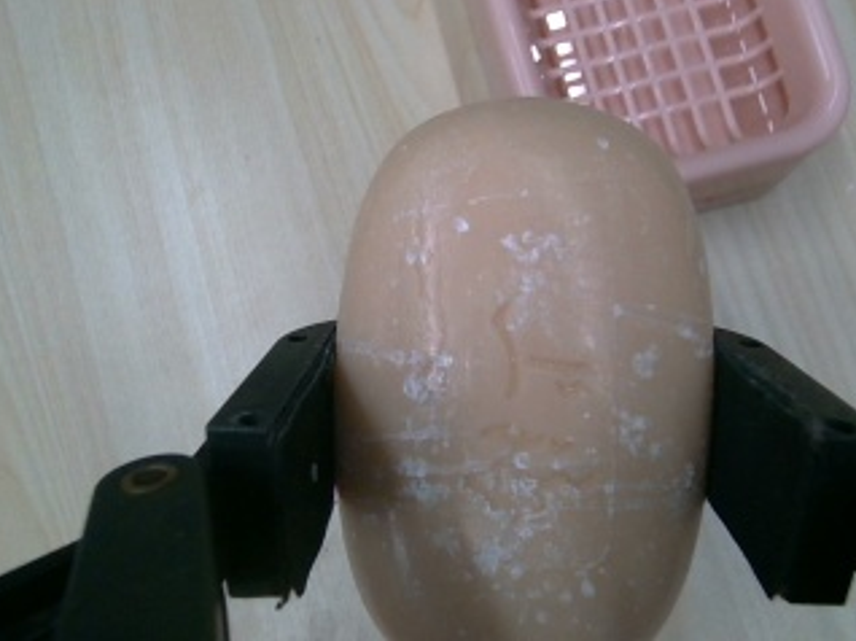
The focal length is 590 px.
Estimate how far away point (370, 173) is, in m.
0.186
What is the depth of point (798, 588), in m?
0.069
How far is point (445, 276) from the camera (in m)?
0.070
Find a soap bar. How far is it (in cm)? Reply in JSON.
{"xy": [523, 364], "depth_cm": 6.7}
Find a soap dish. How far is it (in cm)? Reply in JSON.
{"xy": [717, 68], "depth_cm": 16.5}
